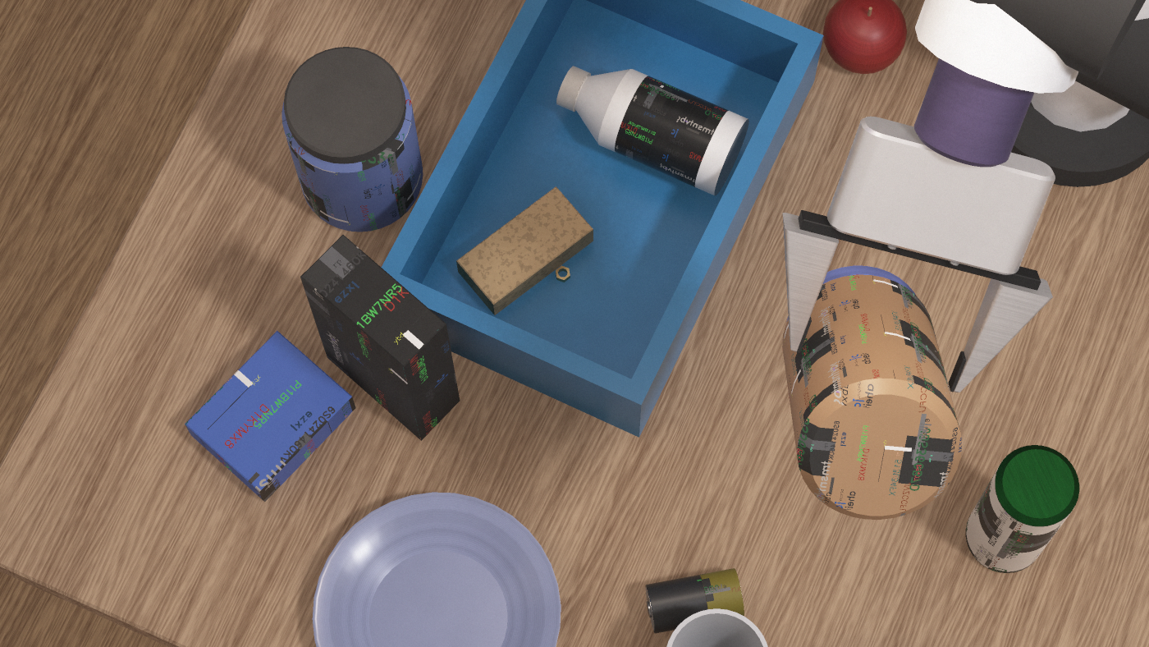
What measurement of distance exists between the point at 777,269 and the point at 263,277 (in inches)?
14.34

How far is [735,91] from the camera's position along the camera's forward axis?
5.645 feet

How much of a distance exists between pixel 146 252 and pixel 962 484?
0.596 metres

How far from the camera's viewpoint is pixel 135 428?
164.2cm

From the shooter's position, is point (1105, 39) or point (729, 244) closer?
point (1105, 39)

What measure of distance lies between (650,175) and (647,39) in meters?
0.108

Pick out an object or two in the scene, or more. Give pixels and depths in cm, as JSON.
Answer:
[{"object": "box", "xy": [525, 250], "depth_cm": 165.5}]

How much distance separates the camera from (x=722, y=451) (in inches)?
64.30

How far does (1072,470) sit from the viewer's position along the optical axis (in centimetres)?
148.9

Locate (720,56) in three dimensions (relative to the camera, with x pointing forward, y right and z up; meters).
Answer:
(1.727, 0.107, 0.195)

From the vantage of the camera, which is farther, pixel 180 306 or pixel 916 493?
pixel 180 306

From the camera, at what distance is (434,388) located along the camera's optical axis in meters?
1.574

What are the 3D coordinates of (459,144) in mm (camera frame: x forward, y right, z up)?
(1630, -79, 123)

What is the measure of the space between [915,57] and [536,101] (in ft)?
0.917

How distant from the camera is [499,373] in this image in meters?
1.653

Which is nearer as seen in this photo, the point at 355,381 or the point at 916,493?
the point at 916,493

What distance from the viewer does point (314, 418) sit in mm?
1614

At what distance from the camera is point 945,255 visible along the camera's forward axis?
121.8 centimetres
